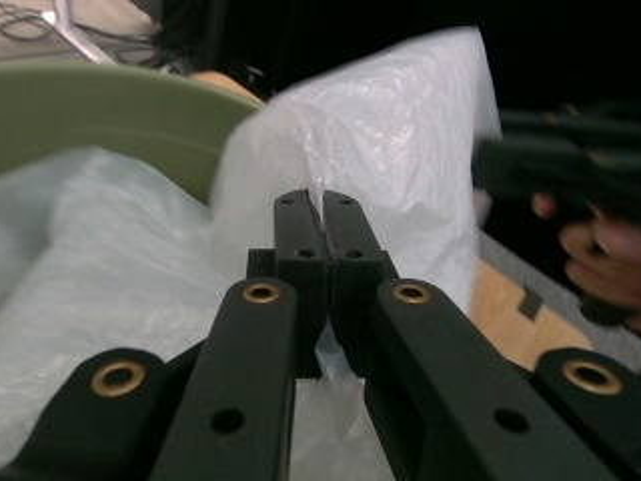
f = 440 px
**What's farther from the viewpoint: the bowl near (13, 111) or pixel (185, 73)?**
pixel (185, 73)

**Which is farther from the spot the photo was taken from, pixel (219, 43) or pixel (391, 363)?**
pixel (219, 43)

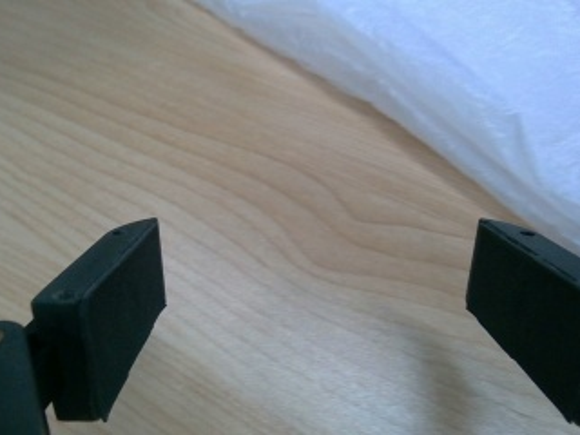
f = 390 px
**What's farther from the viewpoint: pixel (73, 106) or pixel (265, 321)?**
pixel (73, 106)

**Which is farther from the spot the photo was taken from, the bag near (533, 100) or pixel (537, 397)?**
bag near (533, 100)

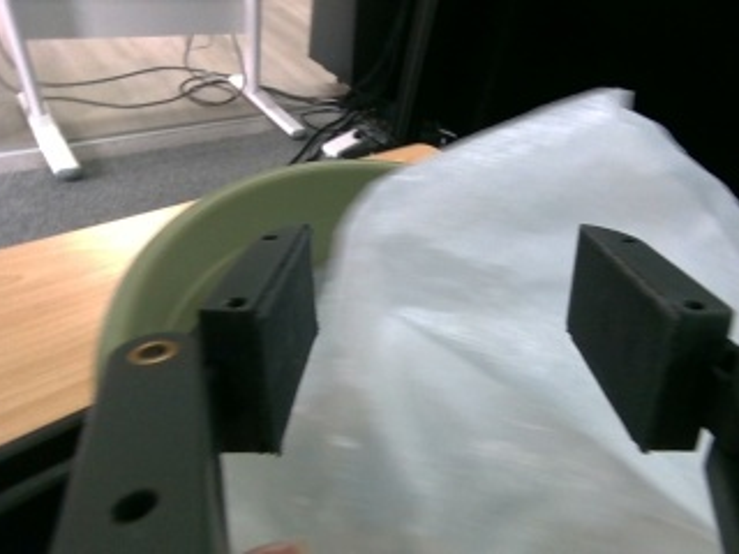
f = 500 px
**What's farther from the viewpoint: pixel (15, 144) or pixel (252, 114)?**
pixel (252, 114)

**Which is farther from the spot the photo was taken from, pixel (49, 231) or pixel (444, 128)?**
pixel (444, 128)

